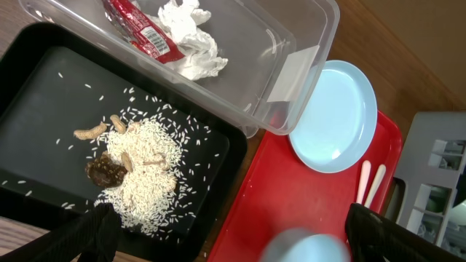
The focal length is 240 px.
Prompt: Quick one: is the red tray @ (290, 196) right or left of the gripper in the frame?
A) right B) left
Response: A

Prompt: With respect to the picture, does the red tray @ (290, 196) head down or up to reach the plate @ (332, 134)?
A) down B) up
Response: B

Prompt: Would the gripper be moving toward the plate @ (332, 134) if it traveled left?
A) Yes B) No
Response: B

